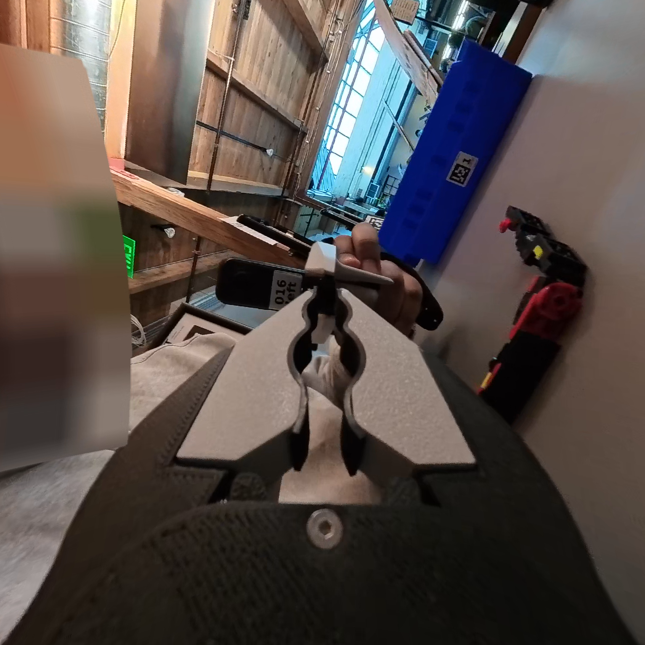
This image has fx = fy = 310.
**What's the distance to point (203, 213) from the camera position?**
about 214.9 centimetres

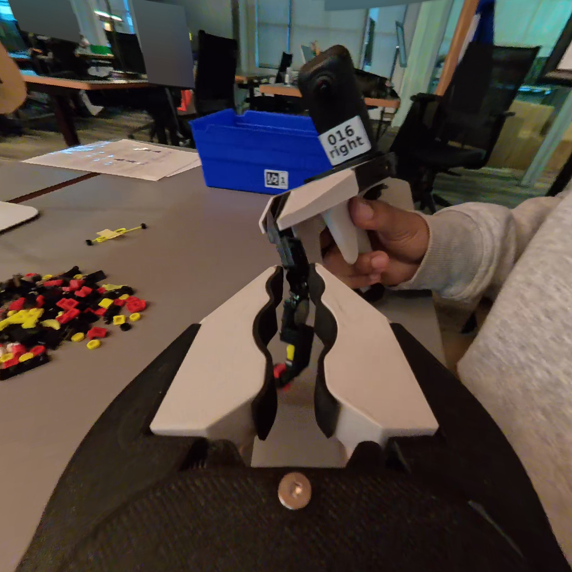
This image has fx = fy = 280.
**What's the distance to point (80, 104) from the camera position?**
about 446.8 centimetres

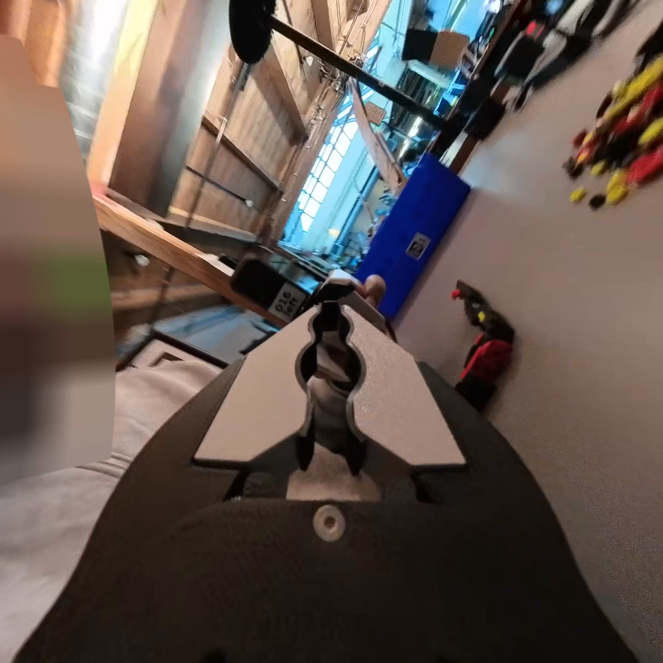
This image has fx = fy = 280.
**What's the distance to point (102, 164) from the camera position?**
about 210.7 centimetres

